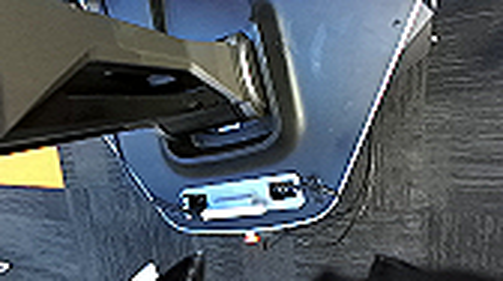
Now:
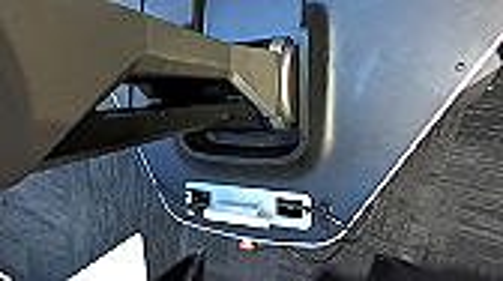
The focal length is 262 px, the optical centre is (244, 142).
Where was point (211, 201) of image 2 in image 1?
[207, 203]
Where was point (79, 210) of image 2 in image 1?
[88, 256]
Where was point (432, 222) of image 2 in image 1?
[428, 184]
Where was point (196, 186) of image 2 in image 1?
[192, 192]
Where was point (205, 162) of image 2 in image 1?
[194, 166]
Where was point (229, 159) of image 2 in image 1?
[215, 157]
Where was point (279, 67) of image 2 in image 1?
[237, 57]
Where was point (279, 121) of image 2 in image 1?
[249, 106]
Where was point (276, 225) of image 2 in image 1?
[273, 209]
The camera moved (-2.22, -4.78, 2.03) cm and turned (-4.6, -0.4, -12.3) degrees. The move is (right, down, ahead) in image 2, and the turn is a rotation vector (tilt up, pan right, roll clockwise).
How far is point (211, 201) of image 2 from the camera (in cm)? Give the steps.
Same point in image 1: (207, 203)
Lens distortion: small
Without the rotation = (207, 203) rotated by (4.6, 0.4, 12.3) degrees = (200, 172)
Parallax in y = 172 - 201 = -29 px
Pixels from centre = 172 - 142 = 30 px
Depth = (focal length · move down - pixels from centre · move ahead) / parallax = (262 · (-4.78) - 30 · 2.03) / (-29) = (-1252.36 - 60.9) / (-29) = -1313.26 / (-29) = 45.3 cm
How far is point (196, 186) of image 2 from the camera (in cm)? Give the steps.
Same point in image 1: (192, 192)
Lens distortion: small
Without the rotation = (192, 192) rotated by (4.6, 0.4, 12.3) degrees = (187, 159)
Parallax in y = 159 - 186 = -27 px
Pixels from centre = 159 - 142 = 17 px
Depth = (focal length · move down - pixels from centre · move ahead) / parallax = (262 · (-4.78) - 17 · 2.03) / (-27) = (-1252.36 - 34.51) / (-27) = -1286.87 / (-27) = 47.7 cm
